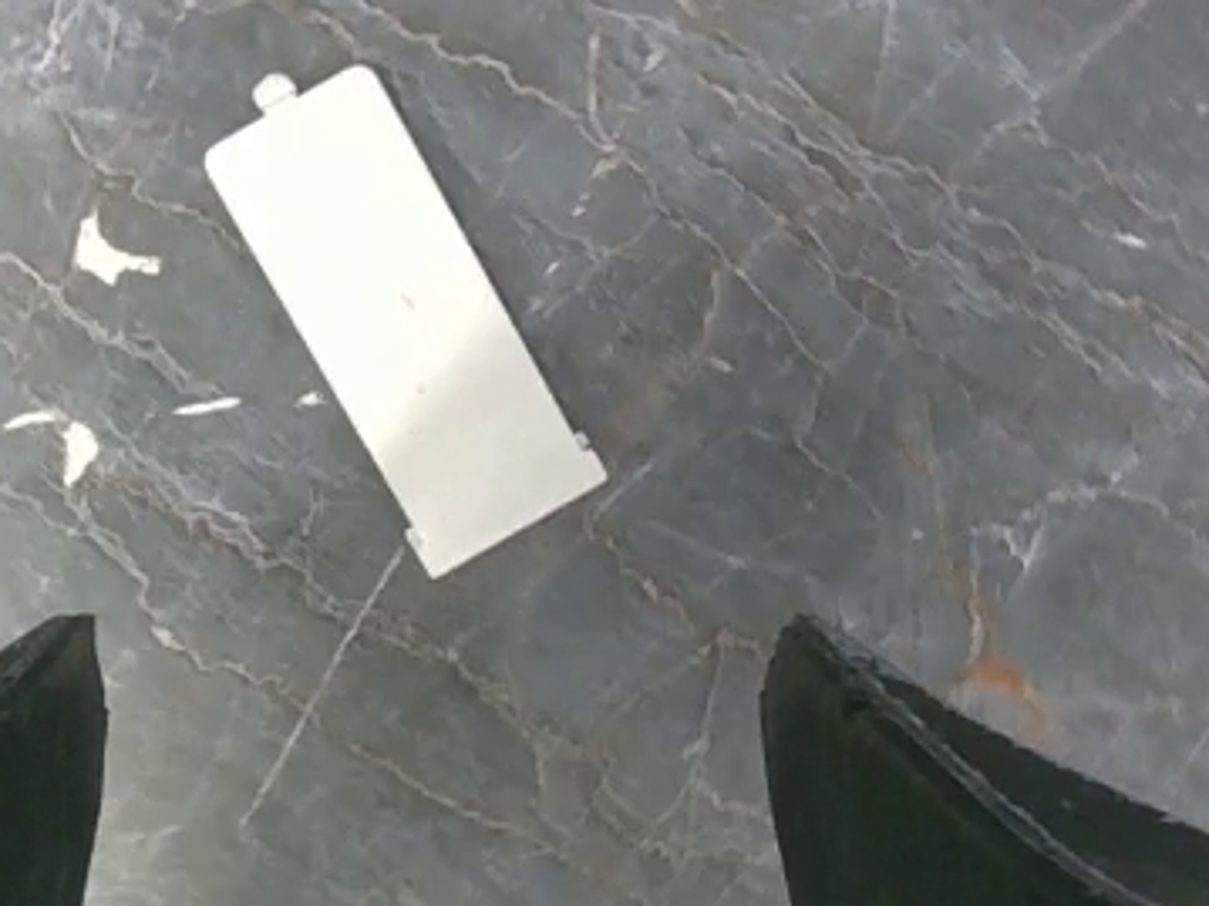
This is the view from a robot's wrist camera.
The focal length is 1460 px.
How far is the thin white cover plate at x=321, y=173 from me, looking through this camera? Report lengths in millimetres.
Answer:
That's 181 millimetres.
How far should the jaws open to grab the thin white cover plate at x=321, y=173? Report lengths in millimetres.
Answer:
24 millimetres, roughly.
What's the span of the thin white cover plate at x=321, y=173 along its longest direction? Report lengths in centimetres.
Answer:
Somewhere around 6.2 centimetres.
